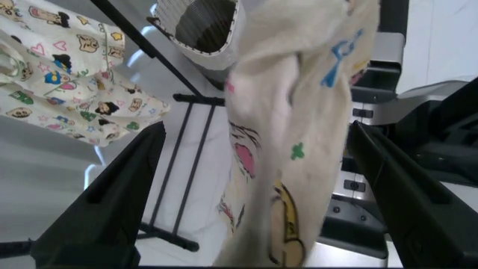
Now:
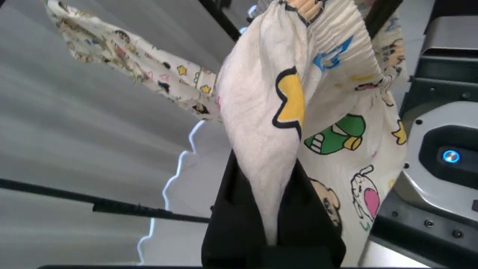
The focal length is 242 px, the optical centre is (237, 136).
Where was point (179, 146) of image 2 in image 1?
[83, 160]
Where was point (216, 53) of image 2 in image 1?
hidden
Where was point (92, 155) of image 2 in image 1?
out of view
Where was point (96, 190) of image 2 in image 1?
out of view
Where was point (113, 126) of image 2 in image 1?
out of view
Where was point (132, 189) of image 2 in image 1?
[21, 220]
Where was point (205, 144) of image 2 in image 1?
[116, 154]
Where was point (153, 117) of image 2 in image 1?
[43, 130]
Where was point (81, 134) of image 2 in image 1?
out of view
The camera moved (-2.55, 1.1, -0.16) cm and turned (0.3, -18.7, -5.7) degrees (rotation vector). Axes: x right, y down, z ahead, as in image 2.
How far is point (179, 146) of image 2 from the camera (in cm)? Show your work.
Same point in image 1: (83, 160)
Lens distortion: small
With the camera's turn undone = (83, 160) rotated by (-0.3, 18.7, 5.7) degrees = (176, 148)
Parallax in x = 176 - 179 = -3 px, too small to triangulate
Estimated depth ≈ 156.1 cm
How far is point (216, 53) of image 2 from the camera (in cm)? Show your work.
Same point in image 1: hidden, so can't triangulate
Estimated depth ≈ 160.1 cm
